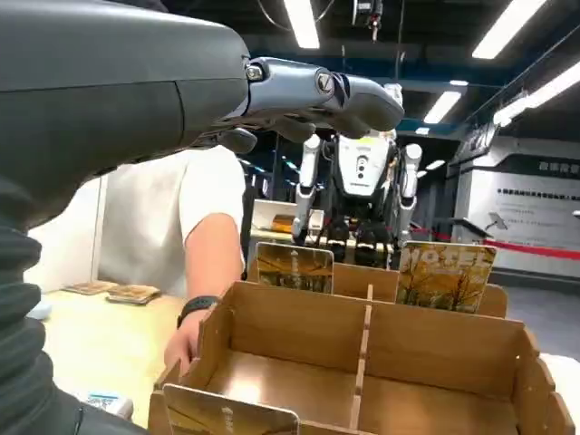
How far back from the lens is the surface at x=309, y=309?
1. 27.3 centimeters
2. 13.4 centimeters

1

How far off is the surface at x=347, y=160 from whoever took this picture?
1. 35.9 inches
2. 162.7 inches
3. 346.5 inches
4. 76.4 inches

4

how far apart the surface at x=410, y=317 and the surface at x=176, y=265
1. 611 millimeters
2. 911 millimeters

1

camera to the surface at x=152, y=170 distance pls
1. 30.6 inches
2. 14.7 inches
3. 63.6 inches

1

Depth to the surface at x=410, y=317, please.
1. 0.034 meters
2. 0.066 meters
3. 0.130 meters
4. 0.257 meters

4

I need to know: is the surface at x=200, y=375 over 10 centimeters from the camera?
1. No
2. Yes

2

